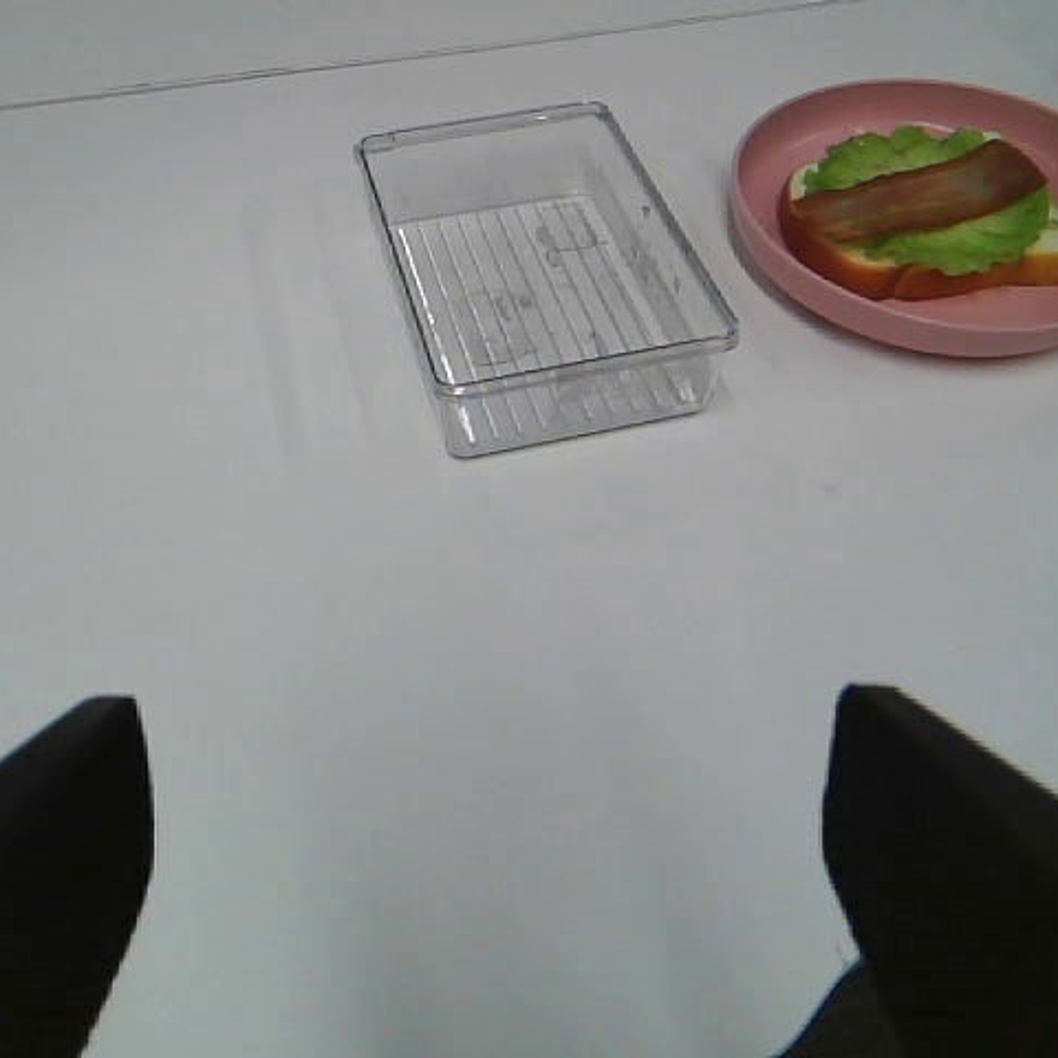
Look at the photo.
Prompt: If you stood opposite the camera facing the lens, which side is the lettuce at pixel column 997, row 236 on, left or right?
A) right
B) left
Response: B

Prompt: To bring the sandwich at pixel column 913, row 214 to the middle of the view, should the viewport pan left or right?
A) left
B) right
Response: B

